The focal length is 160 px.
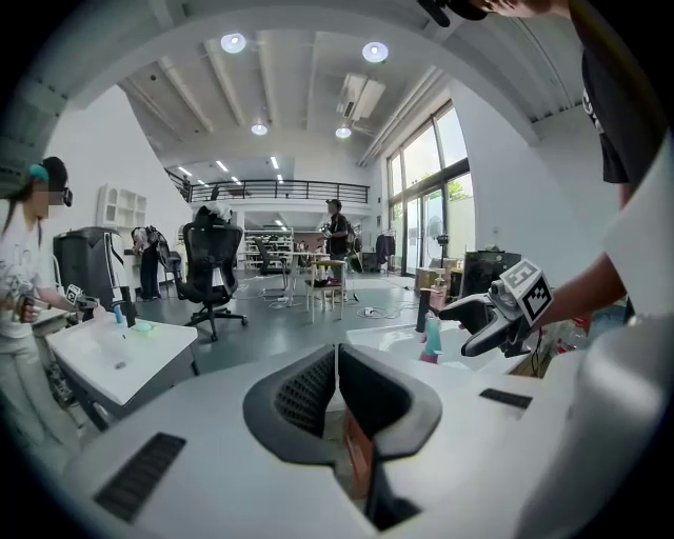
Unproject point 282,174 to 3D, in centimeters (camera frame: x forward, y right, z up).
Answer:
(677.1, -261.4, 447.4)

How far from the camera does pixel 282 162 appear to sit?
6.342 meters

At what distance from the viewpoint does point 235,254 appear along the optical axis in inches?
54.00

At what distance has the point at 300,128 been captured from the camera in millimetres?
5518

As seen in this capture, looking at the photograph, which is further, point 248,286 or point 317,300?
point 248,286

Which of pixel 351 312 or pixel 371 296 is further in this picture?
pixel 371 296

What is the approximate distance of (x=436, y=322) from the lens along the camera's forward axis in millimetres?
261

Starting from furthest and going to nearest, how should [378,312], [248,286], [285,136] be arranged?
[285,136] > [248,286] > [378,312]

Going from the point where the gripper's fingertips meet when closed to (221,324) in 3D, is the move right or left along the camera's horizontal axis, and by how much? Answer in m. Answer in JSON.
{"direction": "left", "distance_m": 1.305}

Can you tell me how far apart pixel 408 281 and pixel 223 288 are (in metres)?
4.146

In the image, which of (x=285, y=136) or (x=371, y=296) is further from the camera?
(x=285, y=136)

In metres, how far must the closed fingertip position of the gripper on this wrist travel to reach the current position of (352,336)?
0.507

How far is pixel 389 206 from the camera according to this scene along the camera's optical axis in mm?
5809

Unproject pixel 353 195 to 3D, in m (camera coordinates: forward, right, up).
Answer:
(6.477, 0.674, 3.114)

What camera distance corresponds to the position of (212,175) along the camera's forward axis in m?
6.430

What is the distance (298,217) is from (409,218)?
4483 mm

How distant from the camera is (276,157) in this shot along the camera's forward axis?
590.7 cm

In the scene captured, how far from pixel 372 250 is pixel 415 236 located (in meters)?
2.176

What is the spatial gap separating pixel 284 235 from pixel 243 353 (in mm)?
6188

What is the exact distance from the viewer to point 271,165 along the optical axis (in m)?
6.484

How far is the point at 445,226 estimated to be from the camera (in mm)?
3326

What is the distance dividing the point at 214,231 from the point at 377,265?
5.506 m

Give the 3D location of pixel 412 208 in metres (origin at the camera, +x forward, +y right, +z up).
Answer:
(4.565, 2.335, 1.843)

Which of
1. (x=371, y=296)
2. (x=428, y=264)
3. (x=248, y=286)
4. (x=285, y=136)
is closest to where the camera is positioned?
(x=371, y=296)

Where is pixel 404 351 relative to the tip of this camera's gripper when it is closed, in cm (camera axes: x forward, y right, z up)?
(38.7, 22.7, -23.9)

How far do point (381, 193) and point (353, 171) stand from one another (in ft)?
5.910

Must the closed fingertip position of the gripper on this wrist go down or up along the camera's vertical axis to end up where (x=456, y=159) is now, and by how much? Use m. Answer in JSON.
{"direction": "up", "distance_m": 2.546}
